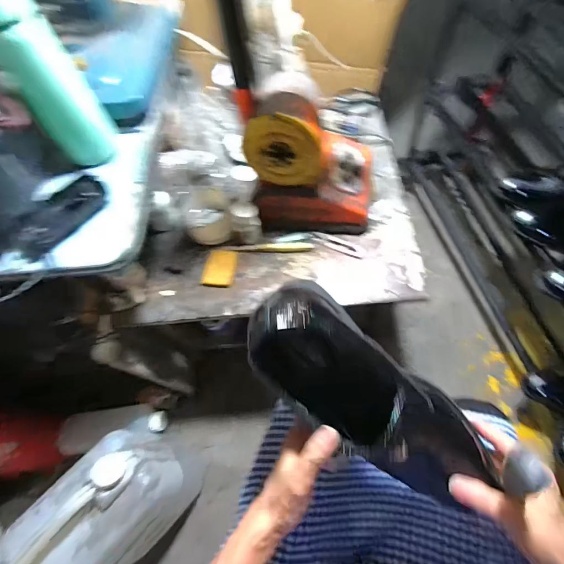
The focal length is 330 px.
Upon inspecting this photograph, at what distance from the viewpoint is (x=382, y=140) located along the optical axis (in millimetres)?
715

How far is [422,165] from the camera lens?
3.364ft

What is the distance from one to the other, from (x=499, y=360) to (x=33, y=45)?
3.563 feet

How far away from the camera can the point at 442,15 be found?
710mm

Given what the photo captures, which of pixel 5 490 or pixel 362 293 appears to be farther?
pixel 5 490

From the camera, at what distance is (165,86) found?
60.4 centimetres

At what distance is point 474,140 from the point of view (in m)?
0.938

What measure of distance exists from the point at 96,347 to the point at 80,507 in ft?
0.793

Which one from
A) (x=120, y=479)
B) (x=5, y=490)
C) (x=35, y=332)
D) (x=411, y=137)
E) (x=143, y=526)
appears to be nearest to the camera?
(x=120, y=479)

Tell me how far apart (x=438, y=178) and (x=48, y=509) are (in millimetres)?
1235

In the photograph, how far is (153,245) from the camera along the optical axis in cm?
64.4

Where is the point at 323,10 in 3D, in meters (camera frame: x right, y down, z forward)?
(0.104, -0.637, 0.742)

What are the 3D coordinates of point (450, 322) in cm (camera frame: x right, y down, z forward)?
(49.1, 11.4, 89.0)

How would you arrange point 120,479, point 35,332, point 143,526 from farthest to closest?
point 35,332, point 143,526, point 120,479

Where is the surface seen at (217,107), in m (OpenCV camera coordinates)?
(-0.136, -0.397, 0.749)

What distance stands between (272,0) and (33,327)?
782 mm

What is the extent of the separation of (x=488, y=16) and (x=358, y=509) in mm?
1016

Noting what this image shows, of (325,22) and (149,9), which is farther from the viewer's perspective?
(325,22)

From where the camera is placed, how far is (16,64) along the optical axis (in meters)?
0.375

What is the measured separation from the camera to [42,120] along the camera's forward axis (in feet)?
1.401

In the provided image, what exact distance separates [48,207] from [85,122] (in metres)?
0.130

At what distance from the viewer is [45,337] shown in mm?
705
